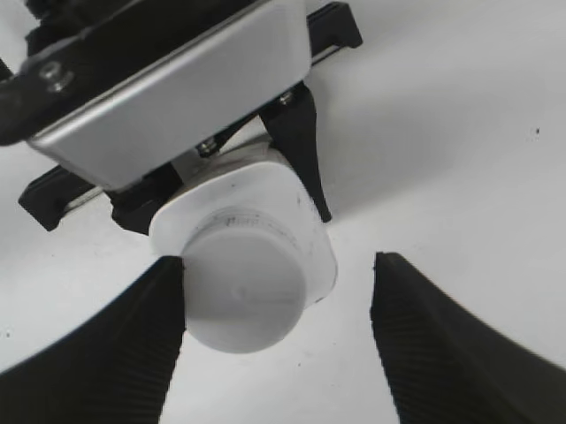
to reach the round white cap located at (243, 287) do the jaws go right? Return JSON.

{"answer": false}

